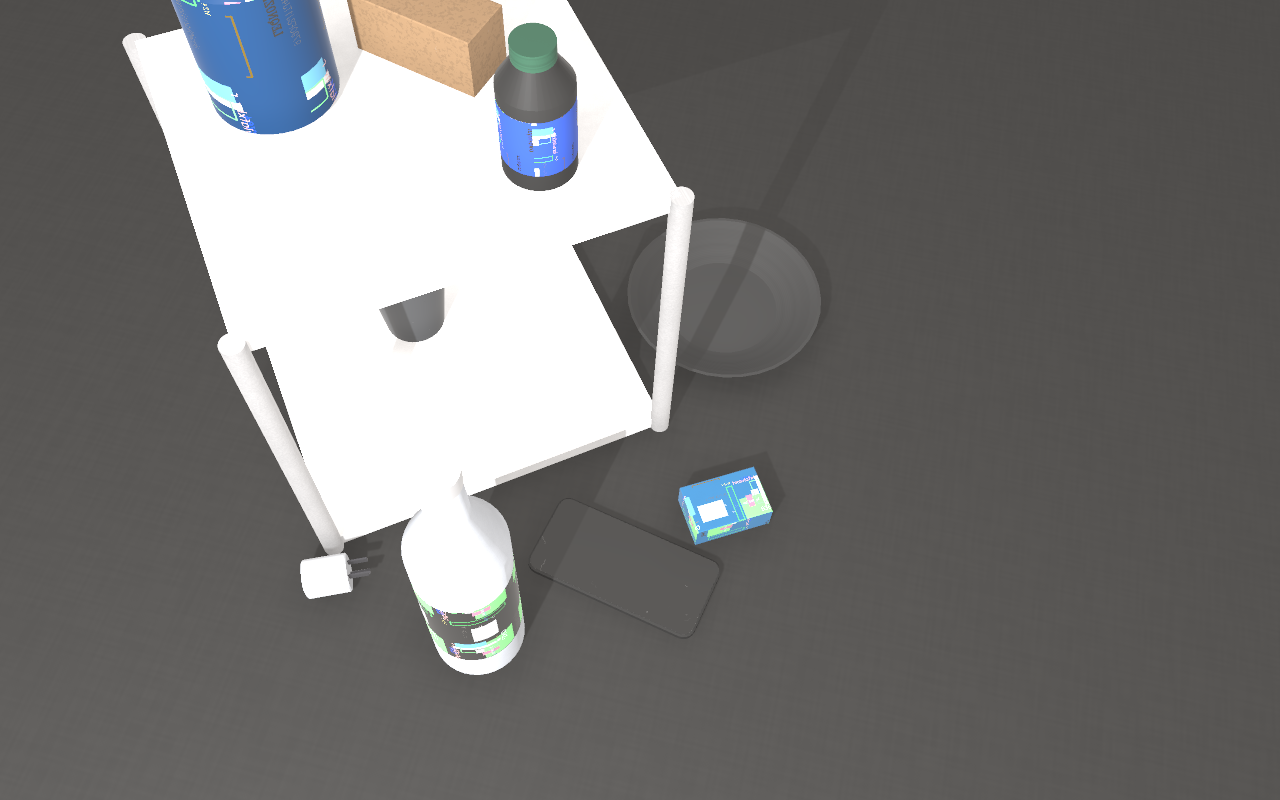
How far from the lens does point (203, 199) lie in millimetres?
772

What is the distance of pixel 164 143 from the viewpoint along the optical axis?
1.218m

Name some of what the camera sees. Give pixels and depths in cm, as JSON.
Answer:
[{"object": "bottle", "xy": [536, 110], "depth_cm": 71.9}]

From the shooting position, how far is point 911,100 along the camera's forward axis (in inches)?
50.62

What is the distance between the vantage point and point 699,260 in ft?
3.796

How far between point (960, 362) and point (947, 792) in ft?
1.338

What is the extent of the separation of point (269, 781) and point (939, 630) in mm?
560

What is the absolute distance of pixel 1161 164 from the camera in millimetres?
1250

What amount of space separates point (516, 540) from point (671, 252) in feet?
1.041

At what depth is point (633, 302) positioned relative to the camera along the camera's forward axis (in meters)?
1.108

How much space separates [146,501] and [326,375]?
0.624 feet

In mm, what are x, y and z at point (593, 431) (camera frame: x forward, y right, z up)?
(1047, -42, -29)

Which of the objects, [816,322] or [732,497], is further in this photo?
[816,322]

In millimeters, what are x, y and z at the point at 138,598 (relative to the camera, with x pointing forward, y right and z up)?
(968, -423, -167)

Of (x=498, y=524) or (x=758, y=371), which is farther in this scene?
(x=758, y=371)

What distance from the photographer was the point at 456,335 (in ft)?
3.588

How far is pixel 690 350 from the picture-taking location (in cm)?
110.0

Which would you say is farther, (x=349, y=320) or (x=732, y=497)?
(x=349, y=320)
